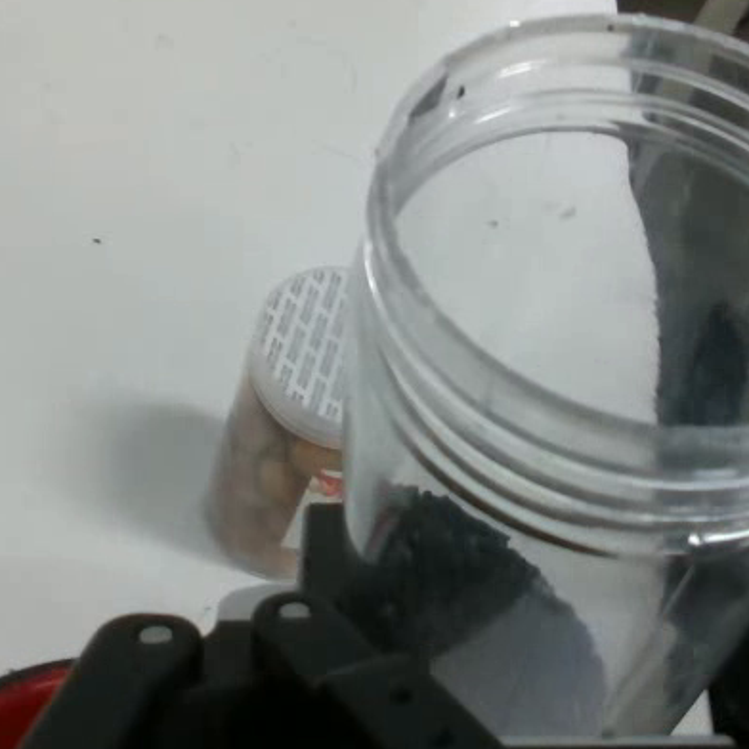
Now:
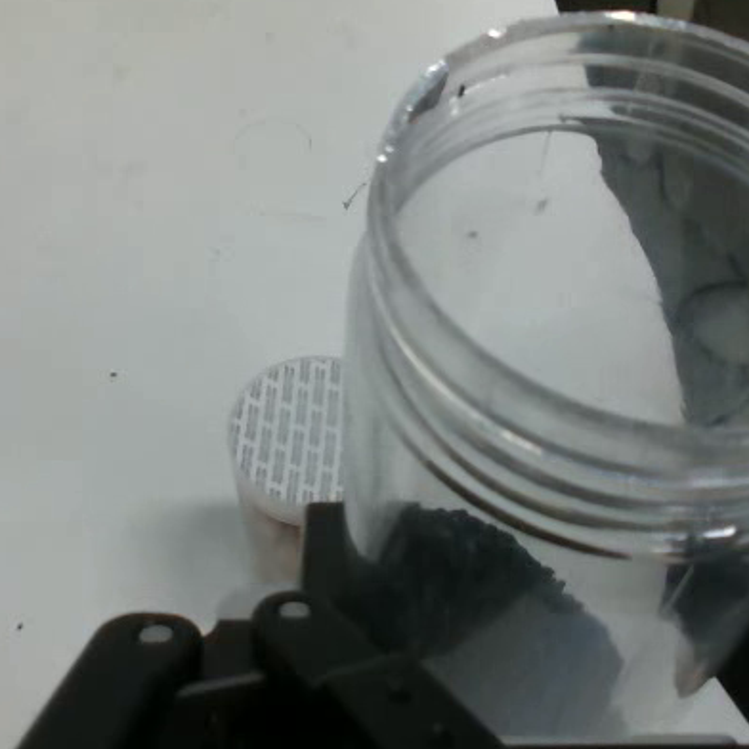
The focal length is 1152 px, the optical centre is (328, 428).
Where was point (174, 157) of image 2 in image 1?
[212, 46]
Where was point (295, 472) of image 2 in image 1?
[321, 382]
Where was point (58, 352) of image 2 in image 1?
[43, 201]
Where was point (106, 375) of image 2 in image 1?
[89, 240]
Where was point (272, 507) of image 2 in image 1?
[285, 410]
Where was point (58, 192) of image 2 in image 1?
[81, 38]
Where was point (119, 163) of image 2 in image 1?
[153, 32]
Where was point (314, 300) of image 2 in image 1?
[324, 234]
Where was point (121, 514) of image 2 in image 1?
[73, 388]
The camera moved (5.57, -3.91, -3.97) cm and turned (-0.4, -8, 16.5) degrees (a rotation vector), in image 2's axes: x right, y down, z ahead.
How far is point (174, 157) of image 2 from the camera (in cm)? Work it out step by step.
Same point in image 1: (212, 46)
Lens distortion: small
Without the rotation = (212, 46) rotated by (0.4, 8, -16.5) degrees = (267, 67)
Shift in x = 267 - 174 = 93 px
Pixels from centre = 267 - 328 = -61 px
Depth = (focal length · move right - pixels from centre · move ahead) / shift = (1152 · 5.57 - (-61) · (-3.97)) / 93 = (6416.64 - 242.17) / 93 = 6174.47 / 93 = 66.4 cm
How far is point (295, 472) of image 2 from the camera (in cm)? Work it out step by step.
Same point in image 1: (321, 382)
Lens distortion: small
Without the rotation = (321, 382) rotated by (0.4, 8, -16.5) degrees = (466, 354)
Shift in x = 466 - 295 = 171 px
Pixels from centre = 466 - 328 = 138 px
Depth = (focal length · move right - pixels from centre · move ahead) / shift = (1152 · 5.57 - 138 · (-3.97)) / 171 = (6416.64 - (-547.86)) / 171 = 6964.5 / 171 = 40.7 cm
